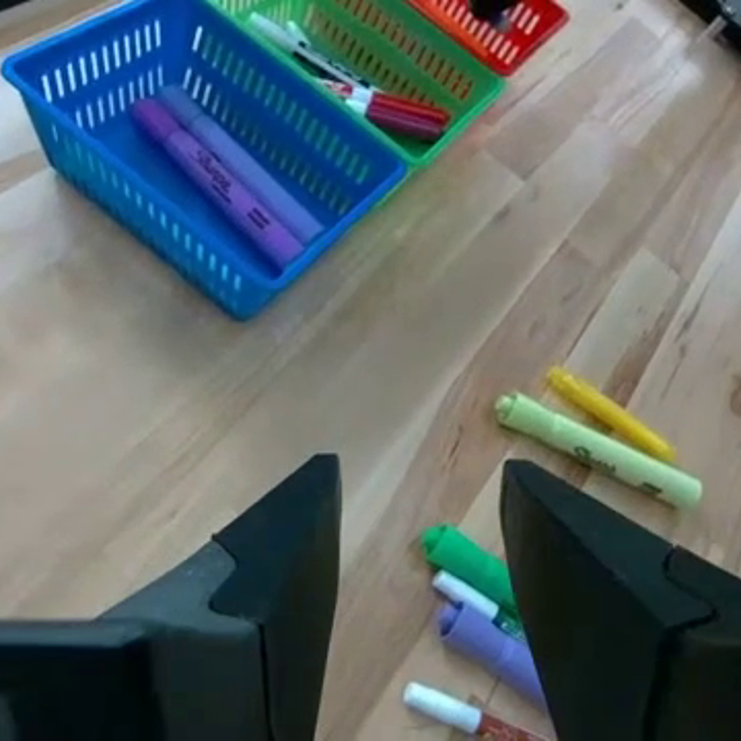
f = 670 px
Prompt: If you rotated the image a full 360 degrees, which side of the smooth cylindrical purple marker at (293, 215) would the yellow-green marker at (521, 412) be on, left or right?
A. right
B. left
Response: A

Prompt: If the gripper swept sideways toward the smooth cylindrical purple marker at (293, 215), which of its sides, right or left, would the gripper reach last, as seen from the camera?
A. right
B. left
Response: B

